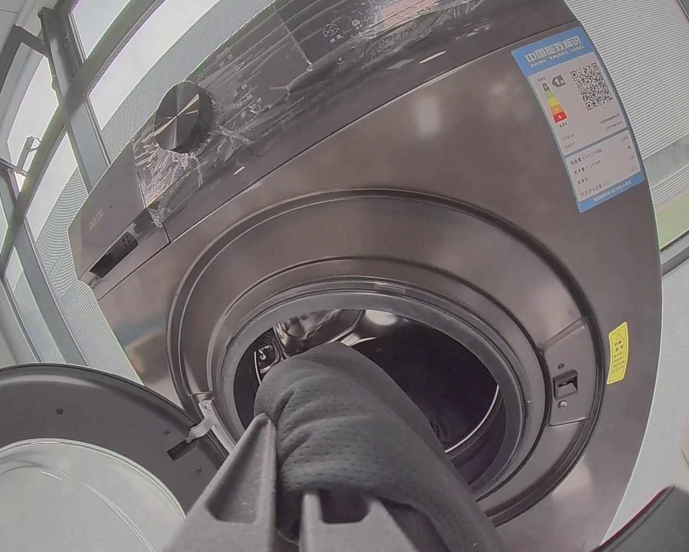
What's the depth of the point at (154, 276) in this frame?
24.9 centimeters.
What's farther from the viewpoint: the point at (365, 147) or the point at (311, 292)?
The point at (311, 292).
Depth to the point at (197, 460), please.
27.1 centimeters.
Depth of the point at (135, 50) from the viewer?
87.6 centimeters.
